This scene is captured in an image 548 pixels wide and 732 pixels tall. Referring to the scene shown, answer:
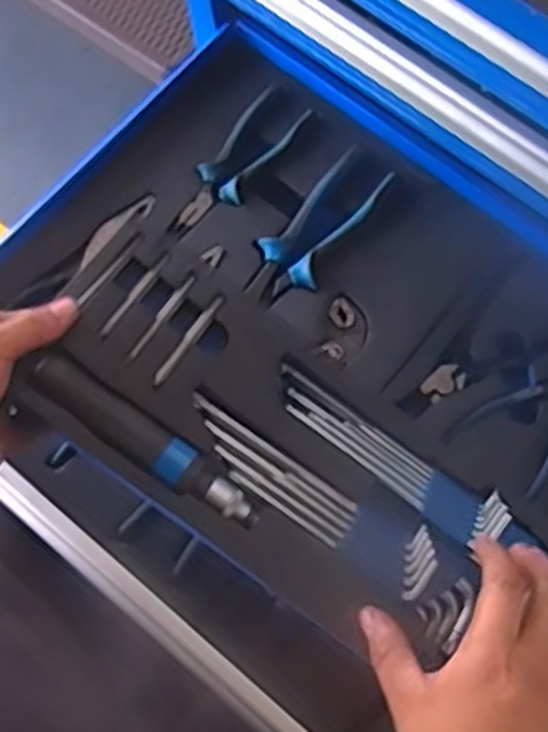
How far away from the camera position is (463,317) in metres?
0.633

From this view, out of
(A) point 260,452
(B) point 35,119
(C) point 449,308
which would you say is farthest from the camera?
(B) point 35,119

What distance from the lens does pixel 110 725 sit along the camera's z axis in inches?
19.59

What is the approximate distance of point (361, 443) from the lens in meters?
0.553

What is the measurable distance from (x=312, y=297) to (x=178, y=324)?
13.4 cm

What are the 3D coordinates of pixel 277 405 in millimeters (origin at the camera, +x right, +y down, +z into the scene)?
(3, 26, 554)

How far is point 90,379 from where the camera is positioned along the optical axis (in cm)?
52.4

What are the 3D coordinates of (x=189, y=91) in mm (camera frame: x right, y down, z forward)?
(-71, -232, 699)

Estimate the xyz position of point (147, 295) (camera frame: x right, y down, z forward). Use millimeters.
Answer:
(-82, -46, 548)

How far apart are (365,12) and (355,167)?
4.65 inches

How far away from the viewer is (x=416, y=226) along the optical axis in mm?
648

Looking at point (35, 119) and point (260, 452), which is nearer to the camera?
point (260, 452)

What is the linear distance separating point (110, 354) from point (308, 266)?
0.186 m

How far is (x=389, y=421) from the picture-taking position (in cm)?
61.2

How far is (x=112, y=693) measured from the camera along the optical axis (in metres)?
0.514

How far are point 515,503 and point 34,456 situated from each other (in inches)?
13.44

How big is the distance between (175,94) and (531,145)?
0.299m

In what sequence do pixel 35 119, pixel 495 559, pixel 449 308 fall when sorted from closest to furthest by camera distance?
pixel 495 559 < pixel 449 308 < pixel 35 119

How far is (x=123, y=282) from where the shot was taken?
550mm

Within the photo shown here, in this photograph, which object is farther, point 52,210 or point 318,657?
point 52,210

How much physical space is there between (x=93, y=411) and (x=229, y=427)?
0.287 ft

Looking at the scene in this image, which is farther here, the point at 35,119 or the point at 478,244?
the point at 35,119

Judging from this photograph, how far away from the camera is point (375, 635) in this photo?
18.61 inches
